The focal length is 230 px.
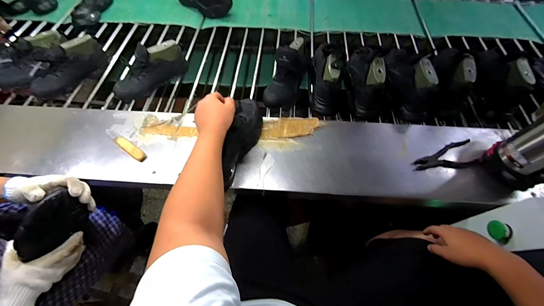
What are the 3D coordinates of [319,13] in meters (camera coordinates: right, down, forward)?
(0.224, -0.658, 1.098)

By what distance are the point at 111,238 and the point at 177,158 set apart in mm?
363

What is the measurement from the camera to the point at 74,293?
64.0cm

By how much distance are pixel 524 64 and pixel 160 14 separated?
139.5 cm

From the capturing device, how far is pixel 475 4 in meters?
1.244

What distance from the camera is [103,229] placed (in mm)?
723

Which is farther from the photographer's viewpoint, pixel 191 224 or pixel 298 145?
pixel 298 145

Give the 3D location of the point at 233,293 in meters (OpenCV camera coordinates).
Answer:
(-0.041, 0.149, 0.245)

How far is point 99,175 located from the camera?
2.102 ft

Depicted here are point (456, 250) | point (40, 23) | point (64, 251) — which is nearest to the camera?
point (456, 250)

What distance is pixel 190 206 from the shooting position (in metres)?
0.324

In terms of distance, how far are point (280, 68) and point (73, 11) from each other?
0.978 meters

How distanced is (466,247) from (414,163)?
0.257 m

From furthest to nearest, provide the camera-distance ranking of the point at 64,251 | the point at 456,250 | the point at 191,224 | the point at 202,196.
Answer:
the point at 64,251
the point at 456,250
the point at 202,196
the point at 191,224

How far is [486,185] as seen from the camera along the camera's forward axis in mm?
631

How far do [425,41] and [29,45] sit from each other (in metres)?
1.509

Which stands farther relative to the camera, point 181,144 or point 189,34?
point 189,34

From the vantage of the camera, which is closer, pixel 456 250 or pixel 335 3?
pixel 456 250

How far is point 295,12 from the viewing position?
108.8 cm

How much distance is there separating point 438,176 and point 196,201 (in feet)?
2.107

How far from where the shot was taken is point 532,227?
45.0 centimetres

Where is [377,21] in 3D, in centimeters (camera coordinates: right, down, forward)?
(50.8, -63.3, 111.9)

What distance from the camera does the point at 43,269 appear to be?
1.699 feet
